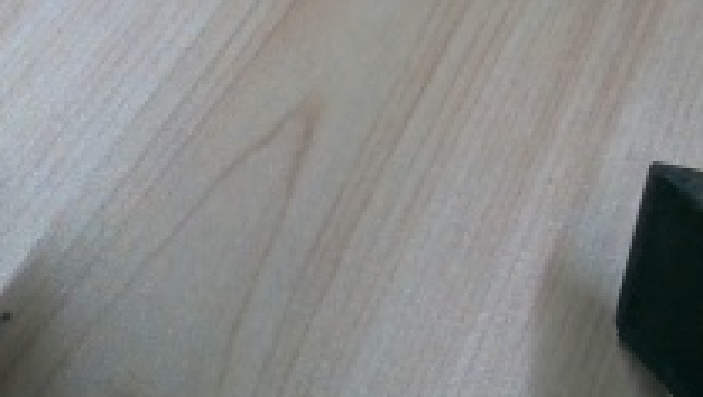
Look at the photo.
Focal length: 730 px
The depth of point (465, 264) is 105 mm.
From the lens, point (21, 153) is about 103 mm away.
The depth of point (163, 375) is 92 mm.
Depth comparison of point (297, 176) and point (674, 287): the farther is point (297, 176).
